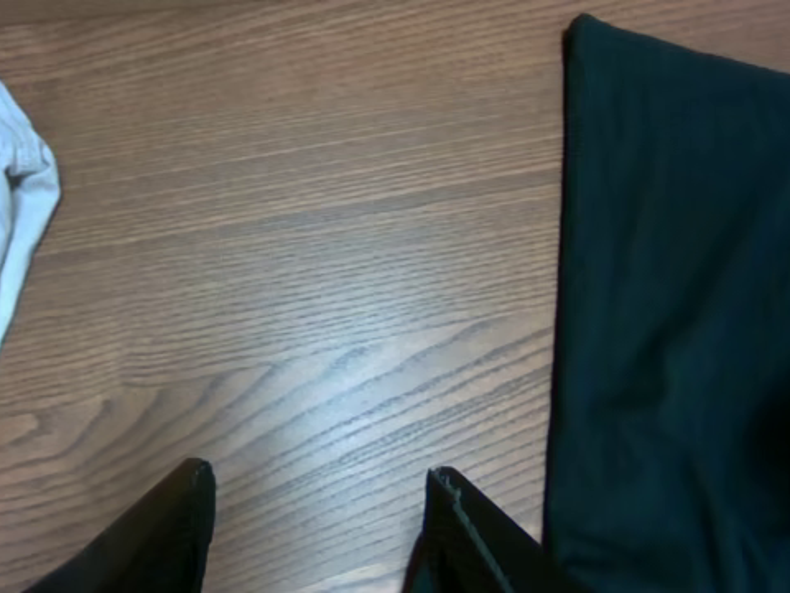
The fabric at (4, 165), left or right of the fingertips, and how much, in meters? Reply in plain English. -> Compared with the fingertips, the fabric at (4, 165) sits off to the side by 0.173 meters to the left.
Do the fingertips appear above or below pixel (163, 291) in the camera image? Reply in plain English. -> The fingertips appear below pixel (163, 291) in the camera image.
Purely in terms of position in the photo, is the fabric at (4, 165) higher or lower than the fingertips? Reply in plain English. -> In the photo, the fabric at (4, 165) appears higher than the fingertips.
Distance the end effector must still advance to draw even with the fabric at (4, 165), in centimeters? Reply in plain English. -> The approach depth from the fingertips to the fabric at (4, 165) is about 21.9 centimeters.
